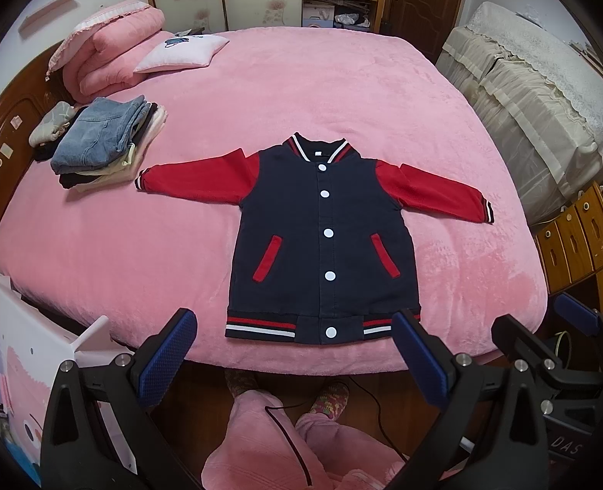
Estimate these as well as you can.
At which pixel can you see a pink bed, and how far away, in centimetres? <302, 95>, 71.1 centimeters
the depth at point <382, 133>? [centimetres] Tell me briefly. Point <382, 133> is at a depth of 62.9 centimeters.
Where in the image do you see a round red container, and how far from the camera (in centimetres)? I'd need a view that shows the round red container, and this one doesn't.
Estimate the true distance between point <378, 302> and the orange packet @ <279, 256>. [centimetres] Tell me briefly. I can't see the orange packet here.
